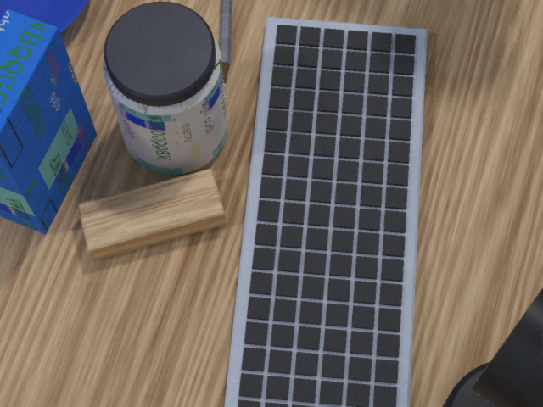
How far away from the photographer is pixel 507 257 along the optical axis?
2.763 ft

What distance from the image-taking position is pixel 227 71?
2.937ft

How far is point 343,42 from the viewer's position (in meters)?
0.891

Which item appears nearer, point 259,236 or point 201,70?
point 201,70

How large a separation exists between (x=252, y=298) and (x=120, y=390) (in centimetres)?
11.6

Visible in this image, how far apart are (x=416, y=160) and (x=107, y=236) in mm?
241

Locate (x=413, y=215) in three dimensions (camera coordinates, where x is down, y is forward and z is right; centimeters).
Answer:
(0.9, 84.0, 10.7)

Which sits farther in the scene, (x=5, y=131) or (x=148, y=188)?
(x=148, y=188)

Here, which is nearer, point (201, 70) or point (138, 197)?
point (201, 70)

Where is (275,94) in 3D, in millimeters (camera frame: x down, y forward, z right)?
(-85, 875, 3)

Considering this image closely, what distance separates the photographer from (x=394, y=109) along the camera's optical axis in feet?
2.852

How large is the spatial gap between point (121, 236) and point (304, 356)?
16.0 centimetres

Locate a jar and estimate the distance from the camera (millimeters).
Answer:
[166, 86], 751 millimeters

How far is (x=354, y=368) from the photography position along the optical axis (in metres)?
0.795

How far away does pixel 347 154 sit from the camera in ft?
2.807

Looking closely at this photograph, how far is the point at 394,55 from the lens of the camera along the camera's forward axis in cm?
89.0

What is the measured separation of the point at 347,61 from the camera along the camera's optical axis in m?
0.885

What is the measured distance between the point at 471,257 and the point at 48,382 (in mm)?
326

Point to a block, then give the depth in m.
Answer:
[151,214], 0.830 m
